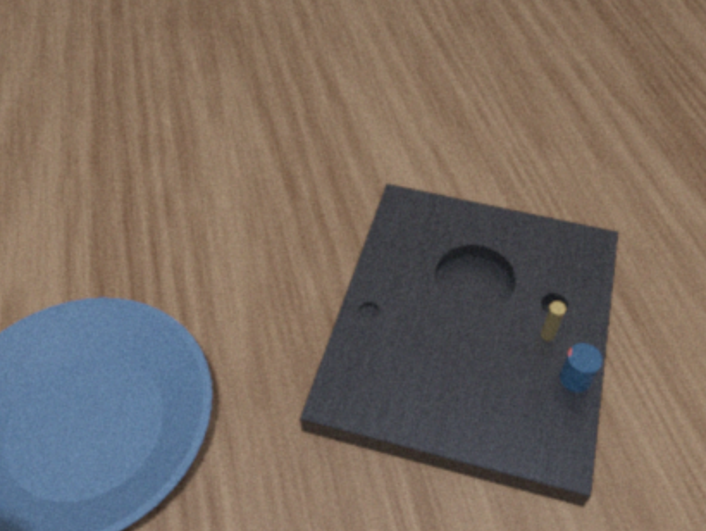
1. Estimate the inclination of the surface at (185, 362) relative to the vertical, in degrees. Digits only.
55
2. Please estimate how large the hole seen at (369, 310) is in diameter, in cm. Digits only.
1.2
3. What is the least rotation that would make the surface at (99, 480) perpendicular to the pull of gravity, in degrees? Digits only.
0
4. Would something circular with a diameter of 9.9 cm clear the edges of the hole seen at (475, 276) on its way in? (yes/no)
no
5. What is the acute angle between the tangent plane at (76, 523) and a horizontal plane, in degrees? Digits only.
35
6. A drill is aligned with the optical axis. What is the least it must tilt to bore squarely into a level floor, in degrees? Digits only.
37
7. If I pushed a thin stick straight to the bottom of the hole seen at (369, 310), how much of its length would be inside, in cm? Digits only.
0.4
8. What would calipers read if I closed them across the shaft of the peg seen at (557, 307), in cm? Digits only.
0.8
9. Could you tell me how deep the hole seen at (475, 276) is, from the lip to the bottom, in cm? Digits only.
1.1
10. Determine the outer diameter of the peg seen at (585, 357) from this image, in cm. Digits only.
1.7
